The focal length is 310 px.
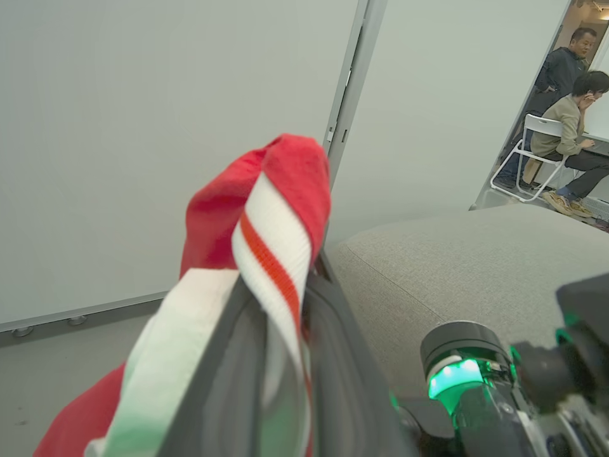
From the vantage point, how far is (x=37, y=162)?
43.7 cm

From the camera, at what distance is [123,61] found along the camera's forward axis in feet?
1.440

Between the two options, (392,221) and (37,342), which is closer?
(37,342)

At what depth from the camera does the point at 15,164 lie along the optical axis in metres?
0.419

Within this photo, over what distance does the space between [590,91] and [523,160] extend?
2.300 feet

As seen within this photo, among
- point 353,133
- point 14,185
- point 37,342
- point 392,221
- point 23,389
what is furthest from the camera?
point 392,221

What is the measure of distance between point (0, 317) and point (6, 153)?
31.4 cm

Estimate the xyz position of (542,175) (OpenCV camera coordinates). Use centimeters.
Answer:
(211.7, -47.6, 286.3)

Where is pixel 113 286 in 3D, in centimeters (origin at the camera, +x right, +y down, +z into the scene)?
(-40.0, 12.2, 61.9)

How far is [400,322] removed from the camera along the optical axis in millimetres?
487

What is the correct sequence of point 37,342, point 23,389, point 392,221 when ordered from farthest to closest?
point 392,221
point 37,342
point 23,389

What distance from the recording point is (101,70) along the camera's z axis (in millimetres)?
428

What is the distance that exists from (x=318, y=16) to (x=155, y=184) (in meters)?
0.462

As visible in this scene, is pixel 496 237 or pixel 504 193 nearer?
pixel 496 237

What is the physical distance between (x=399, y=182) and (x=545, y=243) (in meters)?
0.439

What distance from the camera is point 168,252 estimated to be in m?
0.661

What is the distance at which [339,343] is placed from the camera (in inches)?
2.50

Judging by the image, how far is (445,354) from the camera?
0.162 metres

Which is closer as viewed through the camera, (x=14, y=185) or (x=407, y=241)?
(x=14, y=185)

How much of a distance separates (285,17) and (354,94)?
0.272m

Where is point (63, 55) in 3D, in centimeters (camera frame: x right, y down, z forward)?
(-33.8, -24.4, 39.0)

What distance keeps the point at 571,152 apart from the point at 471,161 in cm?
183.8

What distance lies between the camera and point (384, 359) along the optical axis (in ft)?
1.625
